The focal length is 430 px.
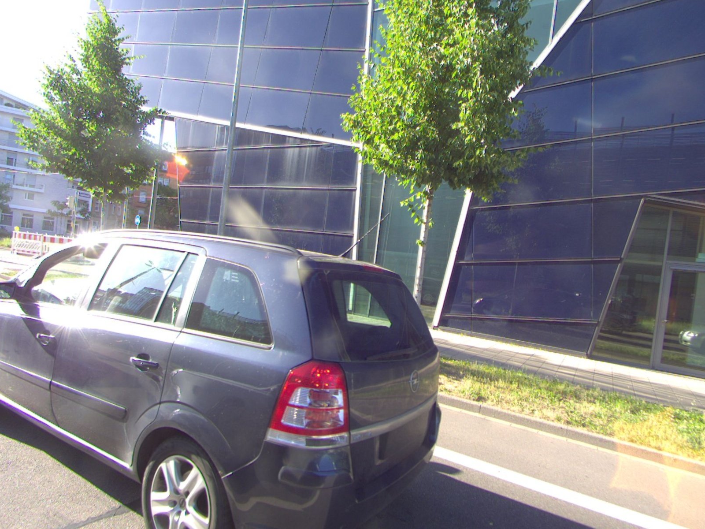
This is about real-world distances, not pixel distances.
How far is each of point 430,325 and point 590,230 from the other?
8.84 m

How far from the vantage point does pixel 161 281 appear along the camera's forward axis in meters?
2.92

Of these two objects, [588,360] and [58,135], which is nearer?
[588,360]

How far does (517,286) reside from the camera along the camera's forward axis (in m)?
10.7

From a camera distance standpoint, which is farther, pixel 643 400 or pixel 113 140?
pixel 113 140

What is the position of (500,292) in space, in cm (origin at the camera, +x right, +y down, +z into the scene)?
(369, 67, 1087)

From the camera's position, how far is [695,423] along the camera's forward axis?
580 centimetres

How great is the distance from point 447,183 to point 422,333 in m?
4.85

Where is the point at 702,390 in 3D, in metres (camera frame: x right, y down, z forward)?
(6.39, 2.21, 7.98)

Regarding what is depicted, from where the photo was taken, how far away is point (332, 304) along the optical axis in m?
1.94

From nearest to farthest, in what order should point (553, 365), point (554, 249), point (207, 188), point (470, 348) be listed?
point (553, 365) → point (470, 348) → point (554, 249) → point (207, 188)

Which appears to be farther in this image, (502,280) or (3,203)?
(3,203)

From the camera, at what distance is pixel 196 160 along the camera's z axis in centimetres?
1693

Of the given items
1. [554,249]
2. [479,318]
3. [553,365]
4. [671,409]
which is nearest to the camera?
[671,409]

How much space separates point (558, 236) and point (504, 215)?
1.34 m

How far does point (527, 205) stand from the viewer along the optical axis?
10616 millimetres

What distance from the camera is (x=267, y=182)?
1502cm

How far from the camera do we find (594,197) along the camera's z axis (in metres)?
9.96

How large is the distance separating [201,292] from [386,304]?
1008 mm

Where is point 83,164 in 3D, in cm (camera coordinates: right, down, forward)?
(-761, -271, 1225)

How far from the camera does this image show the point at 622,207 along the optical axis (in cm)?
969

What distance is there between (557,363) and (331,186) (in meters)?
7.99

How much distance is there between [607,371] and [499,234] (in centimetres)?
388
